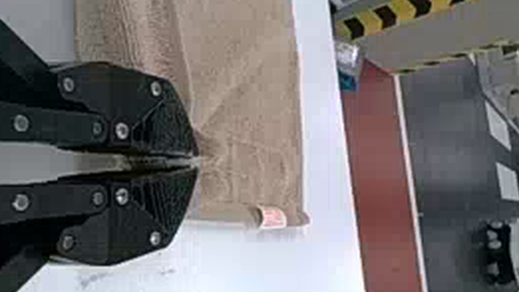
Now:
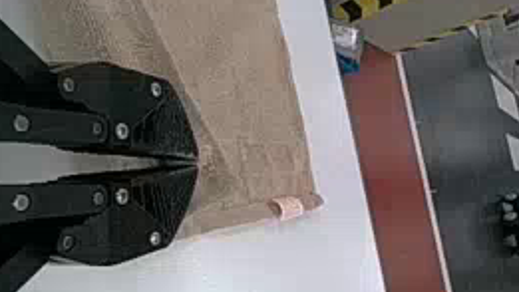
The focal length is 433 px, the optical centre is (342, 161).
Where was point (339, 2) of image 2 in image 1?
[342, 19]
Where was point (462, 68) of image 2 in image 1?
[458, 94]
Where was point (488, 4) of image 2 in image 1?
[488, 35]
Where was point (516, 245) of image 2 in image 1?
[498, 273]
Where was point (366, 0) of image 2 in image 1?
[369, 20]
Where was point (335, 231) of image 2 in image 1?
[323, 266]
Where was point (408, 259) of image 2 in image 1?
[390, 281]
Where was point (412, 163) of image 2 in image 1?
[402, 185]
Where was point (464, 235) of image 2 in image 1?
[447, 260]
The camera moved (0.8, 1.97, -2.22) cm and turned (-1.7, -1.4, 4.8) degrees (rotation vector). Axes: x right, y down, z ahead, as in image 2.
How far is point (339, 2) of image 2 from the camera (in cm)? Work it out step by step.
Match in image 1: (342, 19)
Lens distortion: small
Corrected for the turn = (342, 19) rotated by (1.7, 1.4, -4.8) degrees = (340, 5)
Disparity in y = 5 − 2 = 3 px, too small to triangulate
Estimated depth ≈ 235.9 cm
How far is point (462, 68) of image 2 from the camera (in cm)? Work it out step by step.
Match in image 1: (458, 94)
Lens distortion: small
Corrected for the turn = (458, 94) rotated by (1.7, 1.4, -4.8) degrees = (463, 70)
Disparity in y = 70 − 68 = 2 px, too small to triangulate
Estimated depth ≈ 502.6 cm
